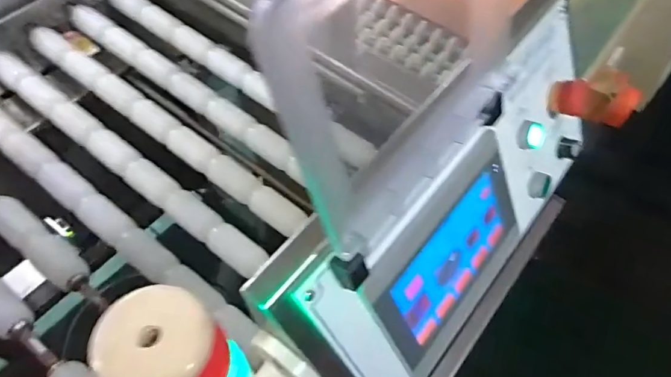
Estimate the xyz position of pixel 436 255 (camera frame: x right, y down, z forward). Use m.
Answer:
(0.090, 0.059, 0.407)

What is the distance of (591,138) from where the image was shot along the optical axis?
235.3 centimetres

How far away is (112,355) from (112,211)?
0.55 meters

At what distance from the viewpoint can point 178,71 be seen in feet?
2.82

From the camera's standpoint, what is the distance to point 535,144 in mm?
473

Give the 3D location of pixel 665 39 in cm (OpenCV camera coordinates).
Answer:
(78.4, -35.4, 106.8)

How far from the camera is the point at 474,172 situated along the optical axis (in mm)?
419

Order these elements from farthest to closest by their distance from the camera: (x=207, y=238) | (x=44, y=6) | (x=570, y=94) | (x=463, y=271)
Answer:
(x=44, y=6) > (x=207, y=238) > (x=570, y=94) > (x=463, y=271)

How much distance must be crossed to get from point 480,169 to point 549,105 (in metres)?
0.14

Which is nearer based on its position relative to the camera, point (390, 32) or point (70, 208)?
point (70, 208)

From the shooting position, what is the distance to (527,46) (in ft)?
1.51

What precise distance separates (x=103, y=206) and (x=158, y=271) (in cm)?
14.1

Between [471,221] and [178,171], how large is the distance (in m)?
0.48

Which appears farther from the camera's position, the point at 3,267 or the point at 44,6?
the point at 44,6

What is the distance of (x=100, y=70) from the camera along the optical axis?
2.743 feet

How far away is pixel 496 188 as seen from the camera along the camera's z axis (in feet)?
1.49

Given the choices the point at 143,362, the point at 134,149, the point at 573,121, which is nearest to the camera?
the point at 143,362

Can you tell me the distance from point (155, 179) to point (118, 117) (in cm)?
14.1

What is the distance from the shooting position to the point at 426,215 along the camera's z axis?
38.2 centimetres

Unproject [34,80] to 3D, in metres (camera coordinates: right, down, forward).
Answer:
(-0.498, -0.179, 0.836)

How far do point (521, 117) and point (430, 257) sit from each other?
19.0 centimetres

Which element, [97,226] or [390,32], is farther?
[390,32]

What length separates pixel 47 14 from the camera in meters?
0.92
